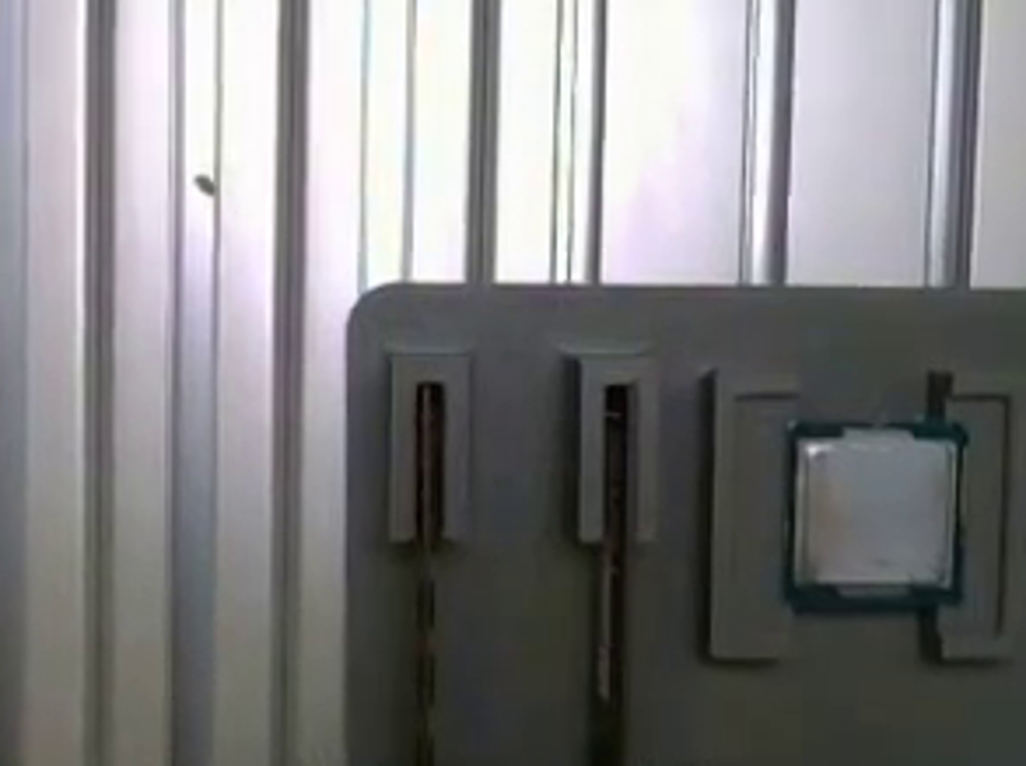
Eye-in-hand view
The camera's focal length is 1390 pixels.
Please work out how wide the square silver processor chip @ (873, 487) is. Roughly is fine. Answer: Around 33 millimeters, I'd say.
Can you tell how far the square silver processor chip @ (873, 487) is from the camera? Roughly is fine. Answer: Estimated at 273 millimeters.
